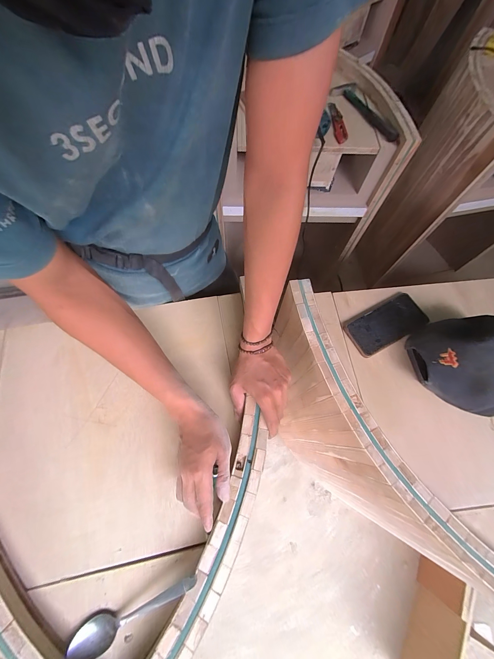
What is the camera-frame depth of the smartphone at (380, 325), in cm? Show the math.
Opposite edges: (351, 342), (418, 305)
True size parallel to the image plane ≈ 15.2 cm
Size in pixels = √((418 − 351)² + (342 − 305)²) = 77 px
Focal length ≈ 260 px
Distance = focal length × true size ÷ size in pixels = 260 × 15.2 ÷ 77 = 51.3 cm
